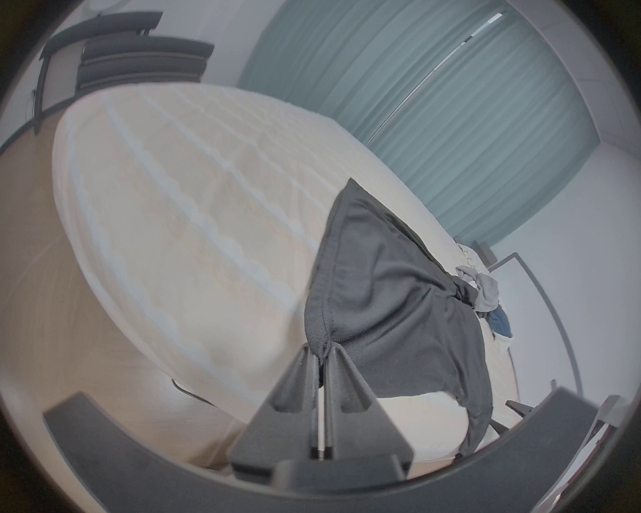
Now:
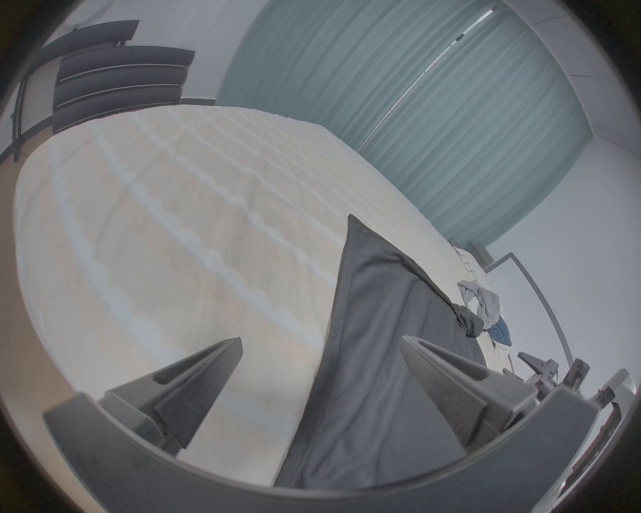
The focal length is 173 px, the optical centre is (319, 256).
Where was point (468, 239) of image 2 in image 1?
[473, 239]
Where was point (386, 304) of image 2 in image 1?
[369, 236]
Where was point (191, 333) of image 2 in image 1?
[200, 195]
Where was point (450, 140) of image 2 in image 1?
[456, 137]
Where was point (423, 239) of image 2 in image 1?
[421, 221]
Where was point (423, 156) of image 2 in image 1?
[428, 153]
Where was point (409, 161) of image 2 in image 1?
[415, 157]
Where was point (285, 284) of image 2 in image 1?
[279, 192]
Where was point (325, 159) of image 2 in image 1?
[328, 140]
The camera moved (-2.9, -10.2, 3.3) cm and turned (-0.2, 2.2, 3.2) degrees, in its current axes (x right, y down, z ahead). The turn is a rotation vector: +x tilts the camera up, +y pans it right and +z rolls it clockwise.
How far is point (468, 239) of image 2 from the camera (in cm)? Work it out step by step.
Same point in image 1: (473, 239)
Lens distortion: too large to triangulate
Estimated depth ≈ 146.0 cm
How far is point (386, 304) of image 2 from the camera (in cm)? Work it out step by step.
Same point in image 1: (369, 236)
Lens distortion: small
With the camera's turn undone = (369, 236) rotated by (0.2, -2.2, -3.2) degrees = (361, 233)
Parallax in y = 233 - 304 = -71 px
Pixels from centre = 233 - 256 = -23 px
Depth = (focal length · move down - pixels from centre · move ahead) / parallax = (173 · (-10.2) - (-23) · 3.3) / (-71) = (-1764.6 - (-75.9)) / (-71) = -1688.7 / (-71) = 23.8 cm
